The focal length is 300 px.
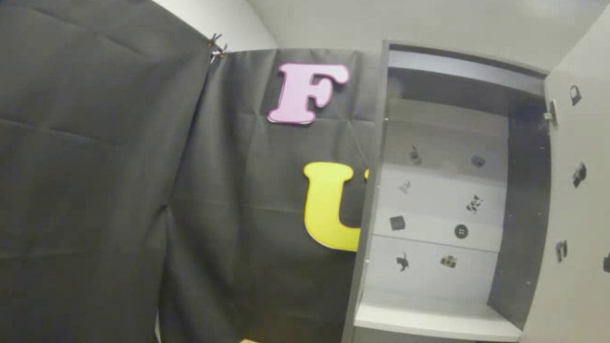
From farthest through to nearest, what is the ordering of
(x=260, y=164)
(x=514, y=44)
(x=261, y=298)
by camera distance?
(x=514, y=44) > (x=260, y=164) > (x=261, y=298)

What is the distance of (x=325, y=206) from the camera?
37.29 inches

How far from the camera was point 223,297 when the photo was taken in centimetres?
93.0

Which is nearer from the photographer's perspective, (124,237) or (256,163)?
(124,237)

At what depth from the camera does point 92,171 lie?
29.90 inches

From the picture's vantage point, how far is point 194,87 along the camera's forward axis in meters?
1.17

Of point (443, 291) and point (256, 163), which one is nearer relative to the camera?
point (443, 291)

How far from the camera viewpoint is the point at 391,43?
1.897ft

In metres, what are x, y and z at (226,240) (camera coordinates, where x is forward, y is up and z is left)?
(0.974, -0.264, 0.277)

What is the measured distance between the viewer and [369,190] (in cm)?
51.3

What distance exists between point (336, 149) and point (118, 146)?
75.3 cm

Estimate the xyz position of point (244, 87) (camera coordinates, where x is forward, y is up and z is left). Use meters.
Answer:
(1.159, 0.402, 0.244)

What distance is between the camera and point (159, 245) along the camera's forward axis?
0.96 metres

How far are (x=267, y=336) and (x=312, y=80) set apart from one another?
3.643 feet

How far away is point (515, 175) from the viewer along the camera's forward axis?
644 millimetres

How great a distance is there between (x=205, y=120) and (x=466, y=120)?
0.92 meters

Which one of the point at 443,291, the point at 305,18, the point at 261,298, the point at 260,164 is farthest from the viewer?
the point at 305,18

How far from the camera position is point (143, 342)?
0.77 meters

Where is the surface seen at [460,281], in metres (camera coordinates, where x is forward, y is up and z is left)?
(0.668, -0.320, -0.427)

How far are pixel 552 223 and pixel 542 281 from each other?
12.6cm

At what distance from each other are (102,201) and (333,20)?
95.49 inches

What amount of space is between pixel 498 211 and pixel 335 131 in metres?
0.62

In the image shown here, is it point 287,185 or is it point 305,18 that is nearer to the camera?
point 287,185
